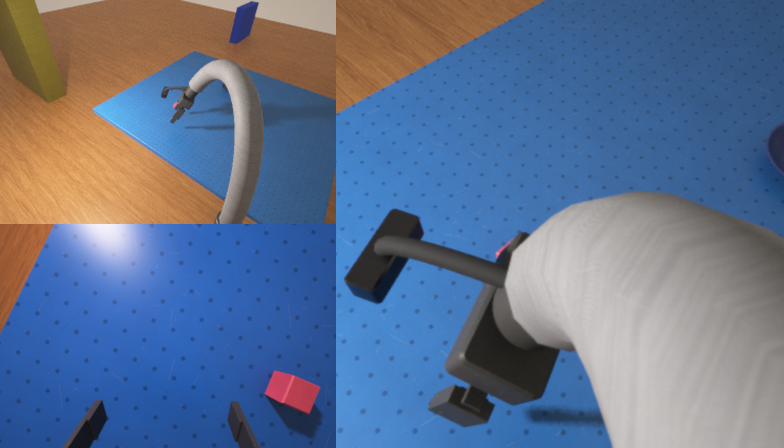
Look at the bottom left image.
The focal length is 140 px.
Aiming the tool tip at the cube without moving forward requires 0.117 m to the right and 0.000 m up.
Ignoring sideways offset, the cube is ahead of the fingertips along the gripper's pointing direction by 0.022 m.
